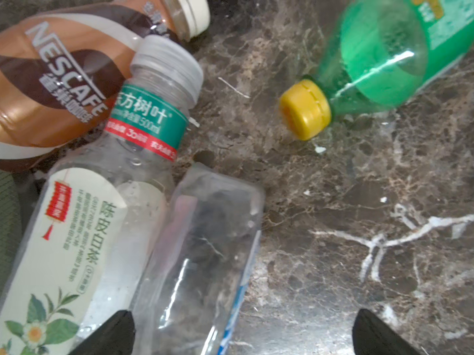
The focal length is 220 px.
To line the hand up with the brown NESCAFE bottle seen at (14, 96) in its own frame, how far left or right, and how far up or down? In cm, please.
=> left by 12 centimetres, up by 8 centimetres
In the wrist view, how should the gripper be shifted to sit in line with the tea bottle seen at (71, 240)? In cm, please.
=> left by 8 centimetres, up by 2 centimetres
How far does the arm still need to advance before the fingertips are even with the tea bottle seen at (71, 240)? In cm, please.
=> around 3 centimetres
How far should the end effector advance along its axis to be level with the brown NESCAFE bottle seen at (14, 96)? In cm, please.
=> around 7 centimetres
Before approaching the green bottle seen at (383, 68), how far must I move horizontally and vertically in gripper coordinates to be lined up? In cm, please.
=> right by 8 centimetres, up by 9 centimetres
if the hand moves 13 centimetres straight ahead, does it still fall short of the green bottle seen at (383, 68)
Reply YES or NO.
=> NO
